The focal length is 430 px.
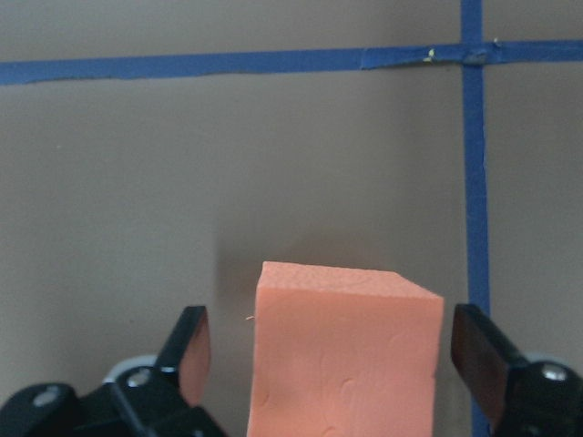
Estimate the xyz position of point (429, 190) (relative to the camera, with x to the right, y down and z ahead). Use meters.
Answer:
(0.057, -0.012, 0.188)

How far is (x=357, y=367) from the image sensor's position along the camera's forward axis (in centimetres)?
12.4

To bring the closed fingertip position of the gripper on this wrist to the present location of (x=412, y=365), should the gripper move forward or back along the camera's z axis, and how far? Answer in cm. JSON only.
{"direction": "back", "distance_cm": 3.5}

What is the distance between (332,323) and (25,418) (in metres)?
0.076

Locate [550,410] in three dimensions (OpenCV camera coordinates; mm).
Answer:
(52, 40, 88)

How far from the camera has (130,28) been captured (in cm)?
18.2

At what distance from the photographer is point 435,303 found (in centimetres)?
12.4

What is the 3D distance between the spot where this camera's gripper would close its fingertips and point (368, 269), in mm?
37

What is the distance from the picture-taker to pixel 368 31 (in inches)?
7.35

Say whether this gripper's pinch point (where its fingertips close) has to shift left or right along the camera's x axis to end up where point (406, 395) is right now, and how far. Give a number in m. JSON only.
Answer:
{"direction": "right", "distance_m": 0.020}

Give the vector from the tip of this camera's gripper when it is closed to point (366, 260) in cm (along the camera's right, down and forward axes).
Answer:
(1.8, -1.9, 2.8)

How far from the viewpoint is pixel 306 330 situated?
0.406 ft

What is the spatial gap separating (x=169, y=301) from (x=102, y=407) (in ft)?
0.295

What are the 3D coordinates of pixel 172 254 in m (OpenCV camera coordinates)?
(-0.054, 0.016, 0.183)

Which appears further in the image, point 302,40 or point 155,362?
point 302,40

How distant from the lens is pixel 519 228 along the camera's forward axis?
19.0 cm

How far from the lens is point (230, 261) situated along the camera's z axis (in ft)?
0.605

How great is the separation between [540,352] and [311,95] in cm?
15.3

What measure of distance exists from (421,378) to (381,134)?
0.342 ft

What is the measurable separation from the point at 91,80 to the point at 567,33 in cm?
21.1

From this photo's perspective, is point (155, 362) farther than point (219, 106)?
No

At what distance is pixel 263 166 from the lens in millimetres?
185

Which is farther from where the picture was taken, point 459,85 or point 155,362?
point 459,85

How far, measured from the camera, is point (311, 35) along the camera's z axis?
0.609 feet

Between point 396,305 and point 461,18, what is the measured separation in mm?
137
